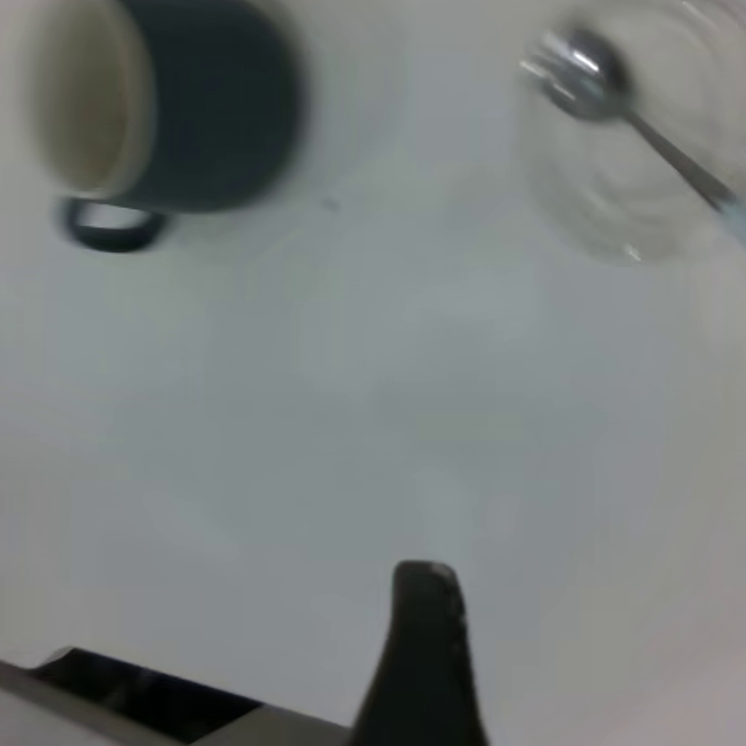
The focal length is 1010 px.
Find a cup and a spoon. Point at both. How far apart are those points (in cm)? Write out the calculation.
Cup: at (165, 82), depth: about 36.0 cm
Spoon: at (579, 68), depth: about 34.5 cm
Gap in the image plane: about 14.2 cm
Depth gap = 36.0 - 34.5 = 1.5 cm
Distance = sqrt(gap in the image plane^2 + depth gap^2) = sqrt(14.2^2 + 1.5^2) = 14.3 cm
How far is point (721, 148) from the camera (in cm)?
32.0
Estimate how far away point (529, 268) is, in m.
0.373
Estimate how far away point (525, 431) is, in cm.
38.9
